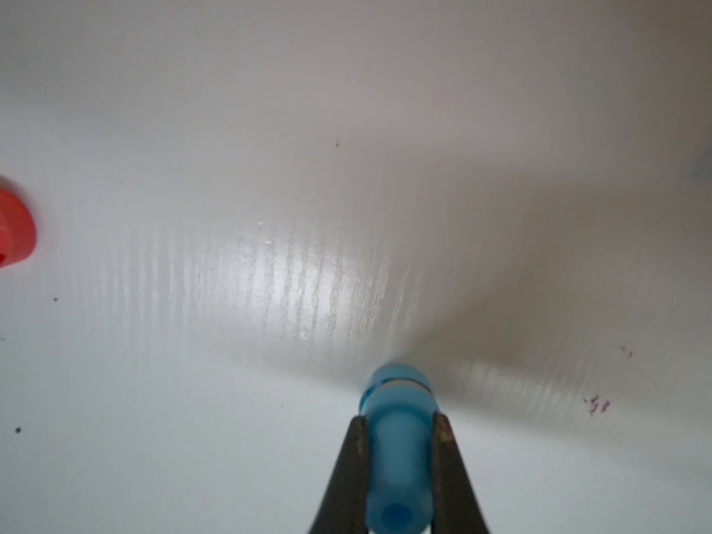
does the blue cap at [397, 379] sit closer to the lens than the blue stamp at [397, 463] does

no

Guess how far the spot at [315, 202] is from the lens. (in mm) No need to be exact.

107 millimeters

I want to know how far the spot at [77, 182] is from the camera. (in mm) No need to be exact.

119 millimeters

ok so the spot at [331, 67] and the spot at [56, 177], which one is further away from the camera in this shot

the spot at [56, 177]

